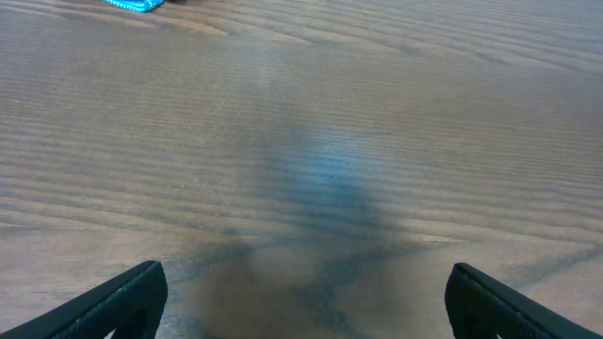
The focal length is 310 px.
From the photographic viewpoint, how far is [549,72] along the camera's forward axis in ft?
0.974

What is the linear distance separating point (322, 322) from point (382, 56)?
0.751 ft

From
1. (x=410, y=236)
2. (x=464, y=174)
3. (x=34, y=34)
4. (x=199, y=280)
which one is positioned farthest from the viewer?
(x=34, y=34)

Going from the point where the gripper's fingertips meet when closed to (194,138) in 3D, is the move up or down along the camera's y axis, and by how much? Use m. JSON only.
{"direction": "up", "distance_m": 0.055}

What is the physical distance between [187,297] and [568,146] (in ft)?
1.010

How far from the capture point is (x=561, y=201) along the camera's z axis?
0.223 meters

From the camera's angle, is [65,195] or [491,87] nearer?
[65,195]

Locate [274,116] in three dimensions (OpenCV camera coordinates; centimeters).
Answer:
(-2.2, -4.1, 23.2)

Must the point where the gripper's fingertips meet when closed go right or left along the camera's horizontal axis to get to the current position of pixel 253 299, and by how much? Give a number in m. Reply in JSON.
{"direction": "left", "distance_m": 0.026}

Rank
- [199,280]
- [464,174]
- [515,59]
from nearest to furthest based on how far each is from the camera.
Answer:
[199,280] → [464,174] → [515,59]

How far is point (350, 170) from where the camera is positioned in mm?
215

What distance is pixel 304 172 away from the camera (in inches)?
8.28

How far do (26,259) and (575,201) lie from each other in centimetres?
35.8

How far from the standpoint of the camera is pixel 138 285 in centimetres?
8.1

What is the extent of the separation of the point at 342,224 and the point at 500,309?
12.7cm

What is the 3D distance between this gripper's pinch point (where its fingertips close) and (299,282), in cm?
8.5

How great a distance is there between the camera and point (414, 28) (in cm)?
30.7

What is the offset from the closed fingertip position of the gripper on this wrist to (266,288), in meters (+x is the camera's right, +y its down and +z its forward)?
(-0.020, 0.033, 0.076)

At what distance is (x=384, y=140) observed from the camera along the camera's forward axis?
0.232m

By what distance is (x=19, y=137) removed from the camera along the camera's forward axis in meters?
0.200

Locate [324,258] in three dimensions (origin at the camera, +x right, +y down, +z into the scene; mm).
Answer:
(12, 53, 183)

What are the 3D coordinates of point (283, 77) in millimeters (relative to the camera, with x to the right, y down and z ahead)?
(-17, -76, 253)

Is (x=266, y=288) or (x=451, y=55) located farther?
(x=451, y=55)

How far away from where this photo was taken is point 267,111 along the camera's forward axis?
0.765 ft

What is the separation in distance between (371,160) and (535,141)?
14.5 centimetres

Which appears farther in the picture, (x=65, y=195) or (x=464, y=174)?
(x=464, y=174)

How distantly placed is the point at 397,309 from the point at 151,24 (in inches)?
11.67
